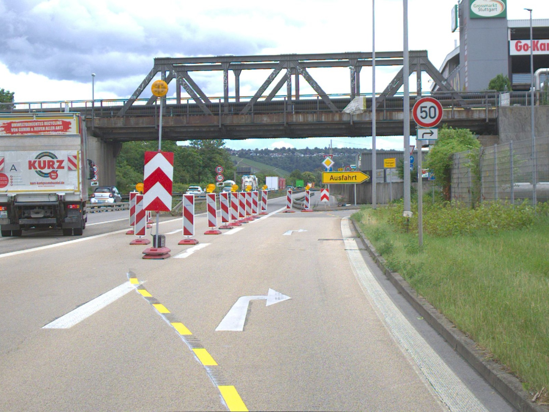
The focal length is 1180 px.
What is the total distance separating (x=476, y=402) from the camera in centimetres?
843

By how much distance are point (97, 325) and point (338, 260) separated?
1163cm

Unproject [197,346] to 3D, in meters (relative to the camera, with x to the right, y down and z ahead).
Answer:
(-0.73, 1.32, 11.13)

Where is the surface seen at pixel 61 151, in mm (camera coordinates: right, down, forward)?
(-5899, -1485, 32524)

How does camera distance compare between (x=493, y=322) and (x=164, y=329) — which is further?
(x=164, y=329)

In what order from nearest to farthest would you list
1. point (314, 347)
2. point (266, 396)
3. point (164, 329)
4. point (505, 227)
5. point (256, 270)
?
point (266, 396) → point (314, 347) → point (164, 329) → point (256, 270) → point (505, 227)

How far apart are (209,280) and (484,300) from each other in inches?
259

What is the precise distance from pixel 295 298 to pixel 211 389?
7.22 metres

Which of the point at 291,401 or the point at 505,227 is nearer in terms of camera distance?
the point at 291,401

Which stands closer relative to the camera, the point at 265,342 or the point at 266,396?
the point at 266,396

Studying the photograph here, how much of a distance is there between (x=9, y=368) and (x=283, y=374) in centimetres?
226

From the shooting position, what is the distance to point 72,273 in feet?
64.6

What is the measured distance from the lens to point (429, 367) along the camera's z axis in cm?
999

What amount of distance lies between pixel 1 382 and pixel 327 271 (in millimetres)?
12205

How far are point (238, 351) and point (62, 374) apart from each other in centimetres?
196

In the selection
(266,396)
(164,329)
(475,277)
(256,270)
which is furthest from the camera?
(256,270)

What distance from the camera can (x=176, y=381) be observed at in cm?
919

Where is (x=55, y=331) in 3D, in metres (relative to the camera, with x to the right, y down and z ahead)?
(-2.27, 1.29, 12.20)

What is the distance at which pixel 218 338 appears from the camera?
1175 centimetres

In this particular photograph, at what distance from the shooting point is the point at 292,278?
1924 centimetres

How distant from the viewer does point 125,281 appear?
1839 cm

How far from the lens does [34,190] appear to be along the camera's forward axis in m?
32.4

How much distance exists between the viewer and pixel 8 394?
27.9ft
